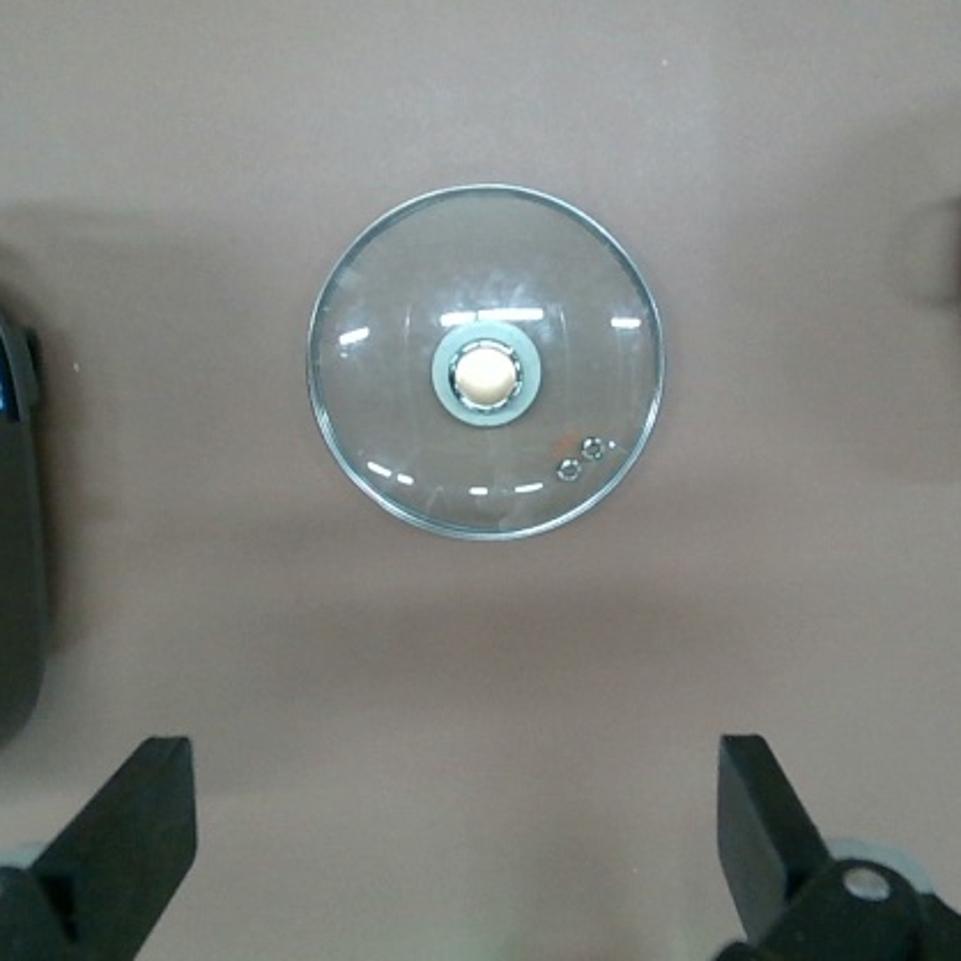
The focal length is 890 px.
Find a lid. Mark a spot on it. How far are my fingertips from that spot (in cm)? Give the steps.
Where the fingertips would meet: pixel (459, 756), depth ≈ 16.4 cm
Lid: pixel (486, 334), depth ≈ 56.7 cm
Ahead = object depth - fingertip depth = 56.7 - 16.4 = 40.3 cm
Right of the fingertips ≈ -0.8 cm
Down from the fingertips ≈ -11.6 cm
Distance = √(ahead² + right² + down²) = √(40.3² + (-0.8)² + (-11.6)²) = 41.9 cm
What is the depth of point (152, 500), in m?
0.62
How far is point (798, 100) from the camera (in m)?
0.58
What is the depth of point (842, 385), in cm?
60.6
